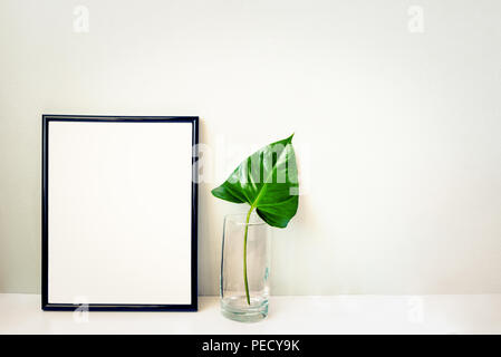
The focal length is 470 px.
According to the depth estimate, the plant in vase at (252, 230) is sixty-six centimetres from the camera.
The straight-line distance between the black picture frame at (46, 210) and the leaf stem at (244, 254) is twenty-nine centimetres.
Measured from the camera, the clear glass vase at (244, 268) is sixty-four centimetres away.
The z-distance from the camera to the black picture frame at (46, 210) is sixty-seven centimetres.
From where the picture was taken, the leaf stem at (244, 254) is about sixty-four centimetres away.
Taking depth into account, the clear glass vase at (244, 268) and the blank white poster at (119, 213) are nineteen centimetres apart.
